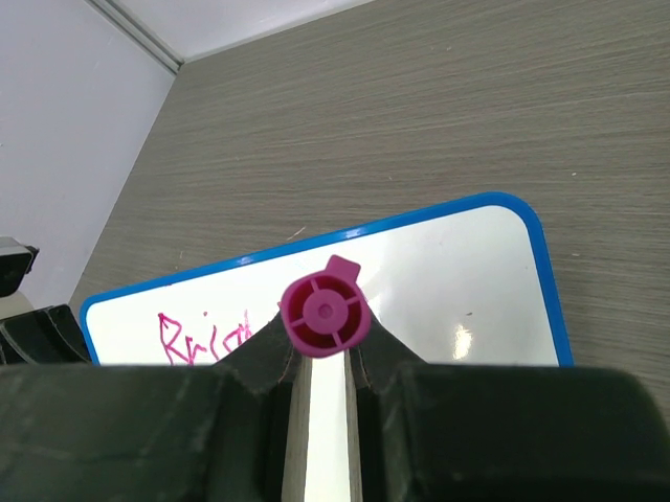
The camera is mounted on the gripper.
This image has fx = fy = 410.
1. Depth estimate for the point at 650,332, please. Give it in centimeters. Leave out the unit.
23.7
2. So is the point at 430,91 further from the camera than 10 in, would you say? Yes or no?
Yes.
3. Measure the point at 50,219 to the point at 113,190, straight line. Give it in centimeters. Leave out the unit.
11.0
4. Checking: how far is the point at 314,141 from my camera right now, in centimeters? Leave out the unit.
46.5
